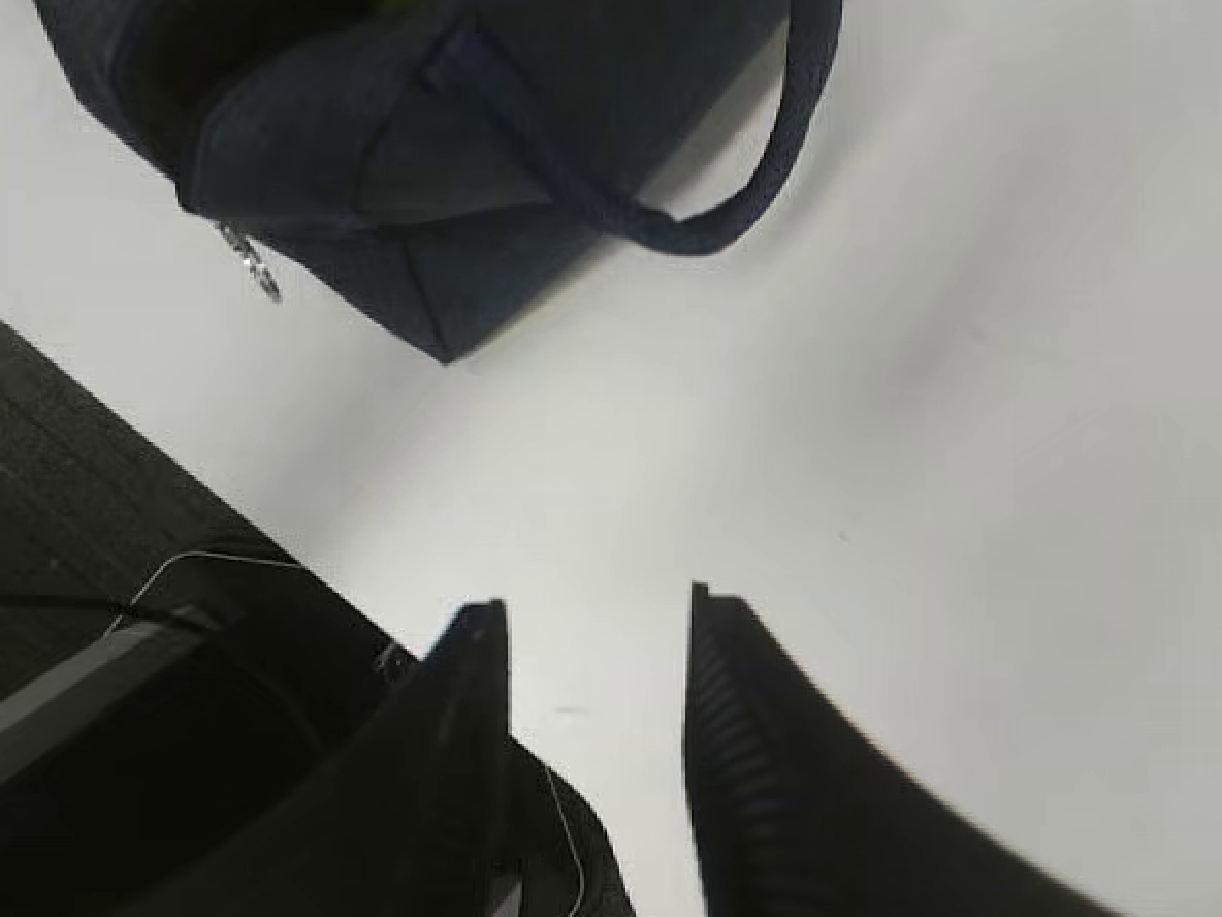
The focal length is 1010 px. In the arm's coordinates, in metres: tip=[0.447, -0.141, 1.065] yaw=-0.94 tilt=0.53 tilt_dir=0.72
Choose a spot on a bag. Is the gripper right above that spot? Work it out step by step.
Bag: at (434, 153)
Where the gripper would land: (622, 593)
Error right in the picture ~ -0.045 m
Error up in the picture ~ 0.115 m
Picture right, in the arm's axes = (cos(yaw), sin(yaw)) = (cos(-0.94), sin(-0.94)) = (0.590, -0.808)
Picture up, in the arm's axes = (-sin(yaw), cos(yaw)) = (0.808, 0.590)
Move = error right * picture right + error up * picture up = -0.045 * (0.590, -0.808) + 0.115 * (0.808, 0.590) = (0.066, 0.104) m
Goal = tip + move = (0.447, -0.141) + (0.066, 0.104) = (0.513, -0.037) m
Length of the move = sqrt(0.066**2 + 0.104**2) = 0.123 m
Lined up (within 0.02 m)? 0.123 >= 0.02, so no
